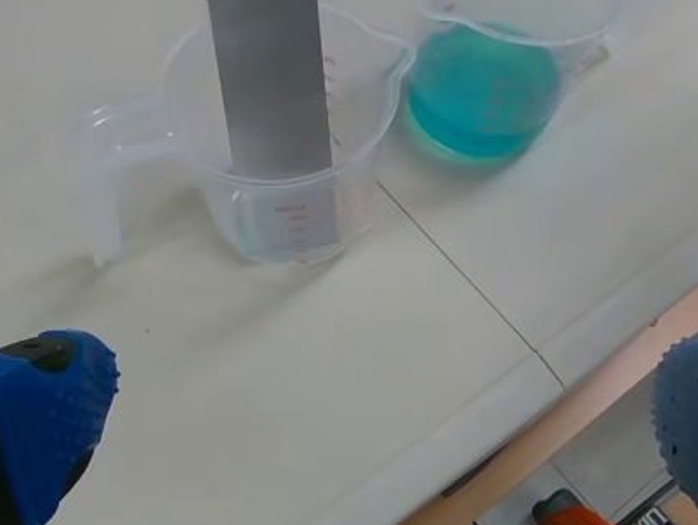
Question: How far from the camera would you say the blue solution is? Tell me briefly.
Answer: The camera sees the blue solution at a depth of 12.5 inches.

Question: Find the true width of the blue solution. Tell me briefly.
Answer: A grasp on the blue solution requires a jaw opening of about 2.8 inches.

